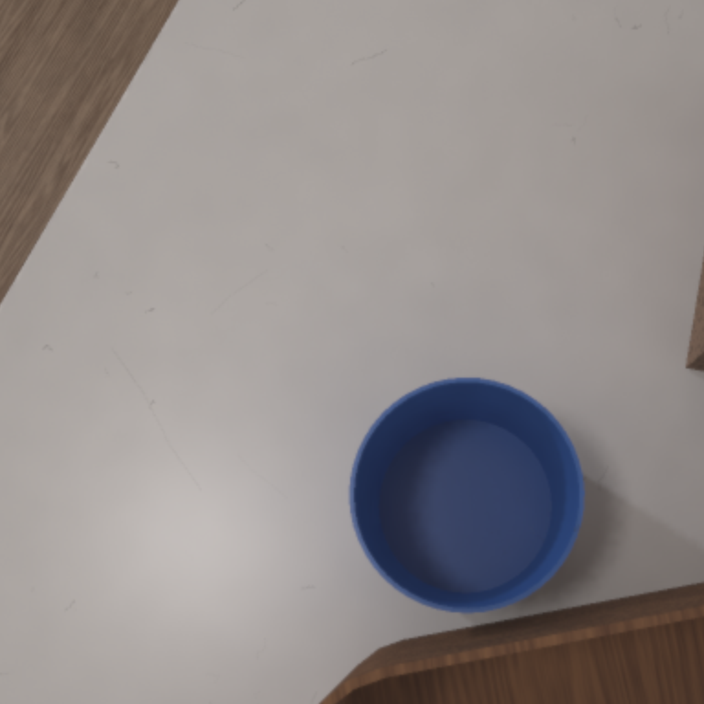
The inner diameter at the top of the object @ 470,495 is 1.9 inches.
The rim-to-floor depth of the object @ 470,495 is 1.9 inches.
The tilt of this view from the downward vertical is 13°.
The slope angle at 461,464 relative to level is 0°.
